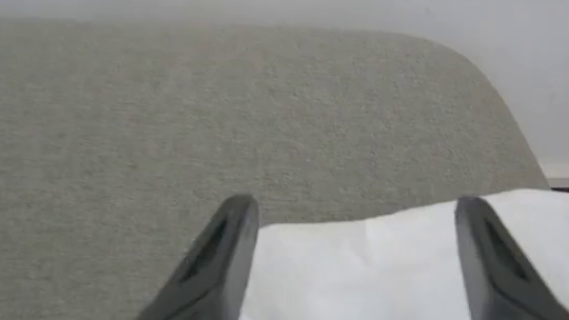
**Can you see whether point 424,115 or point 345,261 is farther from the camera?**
Point 424,115 is deeper.

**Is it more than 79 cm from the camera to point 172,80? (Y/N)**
N.

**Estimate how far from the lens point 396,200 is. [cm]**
28.1 cm.

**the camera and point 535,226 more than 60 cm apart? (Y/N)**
N.

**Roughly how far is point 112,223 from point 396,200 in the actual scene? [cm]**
The distance is about 14.4 cm.

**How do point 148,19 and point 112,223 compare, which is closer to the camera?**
Point 112,223, I think.

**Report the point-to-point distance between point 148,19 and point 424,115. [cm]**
It comes to 29.1 cm.

